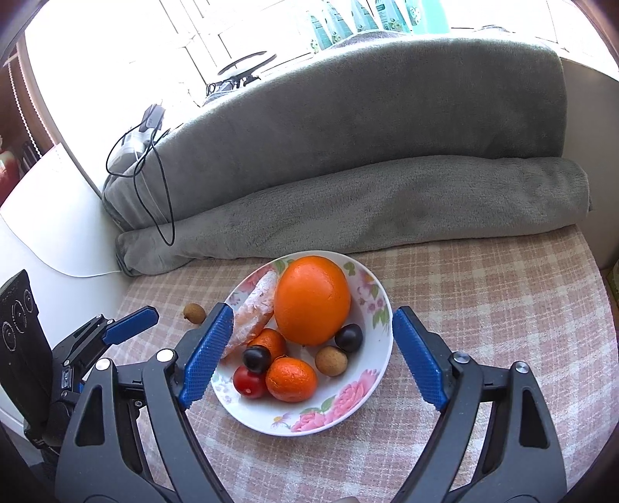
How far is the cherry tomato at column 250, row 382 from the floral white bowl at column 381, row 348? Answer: about 4.2 inches
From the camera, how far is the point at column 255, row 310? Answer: about 7.7 inches
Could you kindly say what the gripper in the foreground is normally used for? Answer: Grasping and moving objects.
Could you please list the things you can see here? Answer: I can see a floral plate, orange and brown round fruits, a red tomato-like item, dark oval items, a grey fabric, a black cable and a checked cloth.
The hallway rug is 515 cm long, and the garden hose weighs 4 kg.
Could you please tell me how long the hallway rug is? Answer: The hallway rug is 515 cm long.
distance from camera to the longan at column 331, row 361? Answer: about 6.6 inches
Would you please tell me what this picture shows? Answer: A robot gripper with blue pads is positioned over a flowered plate of assorted fruit on a checked surface, with grey fabric behind it.
